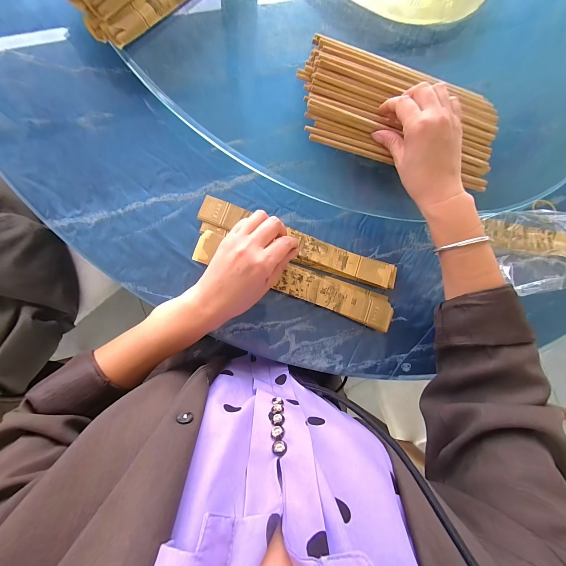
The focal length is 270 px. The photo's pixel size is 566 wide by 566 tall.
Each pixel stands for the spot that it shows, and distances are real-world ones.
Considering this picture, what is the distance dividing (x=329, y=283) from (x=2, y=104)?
445mm

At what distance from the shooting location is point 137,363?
0.291 meters

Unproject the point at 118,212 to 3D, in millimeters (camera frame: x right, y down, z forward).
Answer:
(-202, -86, 327)

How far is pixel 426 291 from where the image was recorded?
391mm

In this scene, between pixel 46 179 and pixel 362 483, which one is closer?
pixel 362 483

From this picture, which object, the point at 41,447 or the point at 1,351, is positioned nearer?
the point at 41,447

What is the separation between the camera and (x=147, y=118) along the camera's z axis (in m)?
0.346

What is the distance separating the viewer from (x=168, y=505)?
153mm

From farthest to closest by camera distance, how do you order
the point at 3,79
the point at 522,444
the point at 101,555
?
1. the point at 3,79
2. the point at 522,444
3. the point at 101,555

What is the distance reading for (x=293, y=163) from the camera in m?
0.373

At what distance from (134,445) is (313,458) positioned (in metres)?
0.131

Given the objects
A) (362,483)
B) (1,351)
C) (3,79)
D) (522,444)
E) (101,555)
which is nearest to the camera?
(101,555)

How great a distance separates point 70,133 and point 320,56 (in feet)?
1.045

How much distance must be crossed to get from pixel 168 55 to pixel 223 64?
0.216ft

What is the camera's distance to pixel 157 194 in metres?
0.338

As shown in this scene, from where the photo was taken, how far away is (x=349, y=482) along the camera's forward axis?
0.199 meters

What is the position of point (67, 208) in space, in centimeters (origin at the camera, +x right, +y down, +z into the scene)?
(-26.0, -8.9, 32.1)

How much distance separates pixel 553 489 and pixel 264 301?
12.25 inches

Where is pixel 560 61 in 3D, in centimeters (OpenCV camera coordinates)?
(47.3, -37.8, 45.5)

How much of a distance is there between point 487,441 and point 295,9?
55.6cm

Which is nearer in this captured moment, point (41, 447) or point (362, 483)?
point (362, 483)

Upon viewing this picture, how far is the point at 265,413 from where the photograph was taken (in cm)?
24.9

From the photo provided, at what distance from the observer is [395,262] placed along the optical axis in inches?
15.22
